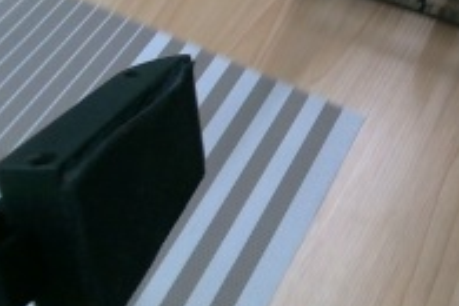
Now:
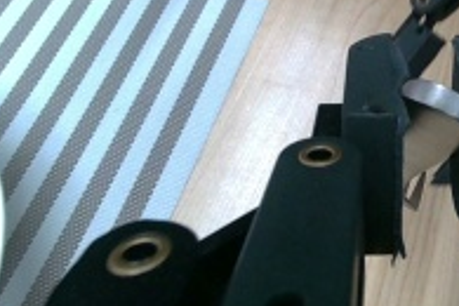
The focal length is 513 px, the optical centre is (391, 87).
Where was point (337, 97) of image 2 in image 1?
[427, 250]
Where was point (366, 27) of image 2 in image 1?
out of view
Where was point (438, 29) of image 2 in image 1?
out of view
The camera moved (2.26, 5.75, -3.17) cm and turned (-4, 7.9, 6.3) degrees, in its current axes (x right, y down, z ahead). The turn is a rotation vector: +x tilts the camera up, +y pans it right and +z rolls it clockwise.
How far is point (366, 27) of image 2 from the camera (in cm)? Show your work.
Same point in image 1: out of view, so can't triangulate
Estimated depth ≈ 33.1 cm
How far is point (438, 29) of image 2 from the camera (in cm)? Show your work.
Same point in image 1: out of view, so can't triangulate
Estimated depth ≈ 33.4 cm
